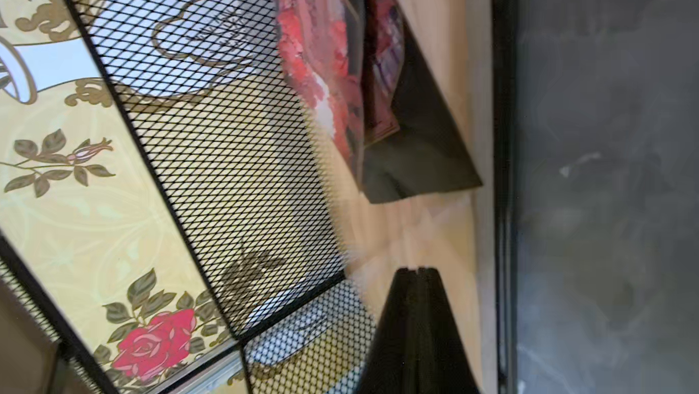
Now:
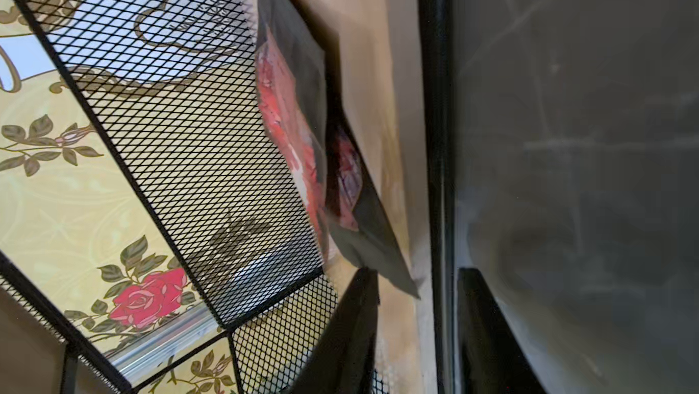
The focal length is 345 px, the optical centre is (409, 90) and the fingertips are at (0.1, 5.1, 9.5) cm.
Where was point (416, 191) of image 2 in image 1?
[476, 19]
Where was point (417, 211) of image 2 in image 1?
[476, 48]
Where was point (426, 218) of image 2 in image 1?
[488, 59]
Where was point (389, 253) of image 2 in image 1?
[439, 138]
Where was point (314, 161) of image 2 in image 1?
[346, 43]
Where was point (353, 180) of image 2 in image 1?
[392, 57]
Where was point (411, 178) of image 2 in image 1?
out of view
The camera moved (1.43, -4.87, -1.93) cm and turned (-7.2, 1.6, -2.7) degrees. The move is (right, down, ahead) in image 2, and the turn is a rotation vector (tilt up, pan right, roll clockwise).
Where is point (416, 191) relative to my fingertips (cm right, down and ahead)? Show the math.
Match in image 1: (476, 19)
Lens distortion: small
With the camera's turn undone = (476, 19) rotated by (7.2, -1.6, 2.7) degrees = (473, -24)
Disparity in y = -24 − 191 = -215 px
Pixels from centre = -24 − 90 = -114 px
Depth = (focal length × move down − pixels from centre × move ahead) ÷ disparity = (345 × (-4.87) − (-114) × (-1.93)) ÷ (-215) = (-1680.15 − 220.02) ÷ (-215) = -1900.17 ÷ (-215) = 8.8 cm
Right of the camera ≈ 0.2 cm
Down from the camera ≈ 2.4 cm
From the fingertips = (right, down, depth) − fingertips = (0.2, 2.4, 8.8) − (0.1, 5.1, 9.5) = (0.1, -2.7, -0.7) cm
Would closing now pinch that exact spot? no
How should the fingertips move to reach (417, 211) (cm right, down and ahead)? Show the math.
Match in image 1: (476, 48)
Lens distortion: small
With the camera's turn undone = (476, 48) rotated by (7.2, -1.6, 2.7) degrees = (470, 7)
Disparity in y = 7 − 211 = -204 px
Pixels from centre = 7 − 90 = -83 px
Depth = (focal length × move down − pixels from centre × move ahead) ÷ disparity = (345 × (-4.87) − (-83) × (-1.93)) ÷ (-204) = (-1680.15 − 160.19) ÷ (-204) = -1840.34 ÷ (-204) = 9.0 cm
Right of the camera ≈ 0.2 cm
Down from the camera ≈ 3.0 cm
From the fingertips = (right, down, depth) − fingertips = (0.2, 3.0, 9.0) − (0.1, 5.1, 9.5) = (0.1, -2.1, -0.5) cm
Would closing now pinch that exact spot? no
